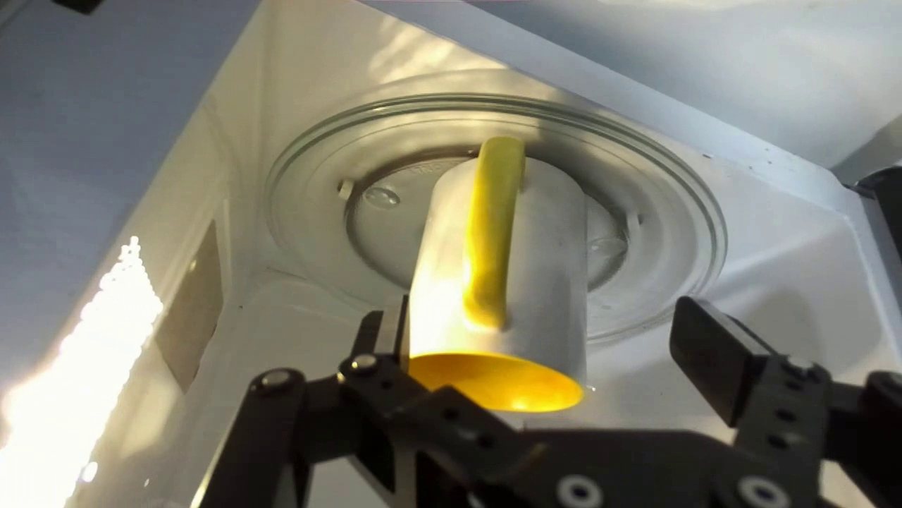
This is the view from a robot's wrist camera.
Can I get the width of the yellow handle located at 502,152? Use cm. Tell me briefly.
The yellow handle located at 502,152: about 1.5 cm.
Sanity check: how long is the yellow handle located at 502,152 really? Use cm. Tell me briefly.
Probably 7.3 cm.
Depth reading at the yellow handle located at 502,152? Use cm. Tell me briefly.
Depth: 18.2 cm.
